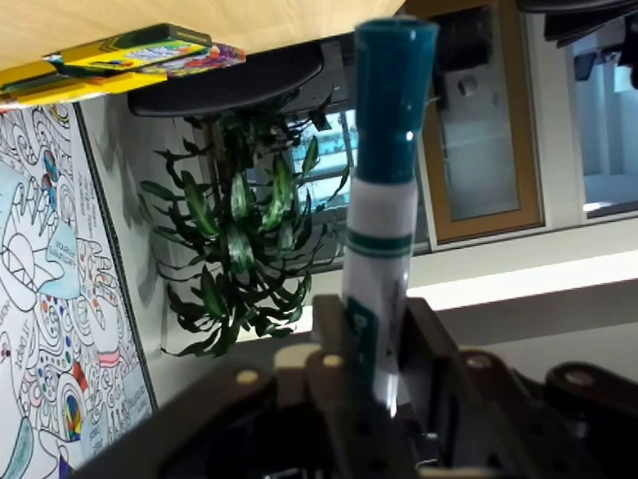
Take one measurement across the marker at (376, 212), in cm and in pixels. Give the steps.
True size ≈ 1.6 cm
Endpoints: (349, 210), (414, 217)
Apparent size = √((414 − 349)² + (217 − 210)²) = 65 px
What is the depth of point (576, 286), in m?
3.826
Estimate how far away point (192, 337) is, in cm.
280.0
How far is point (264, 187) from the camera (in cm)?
245.2
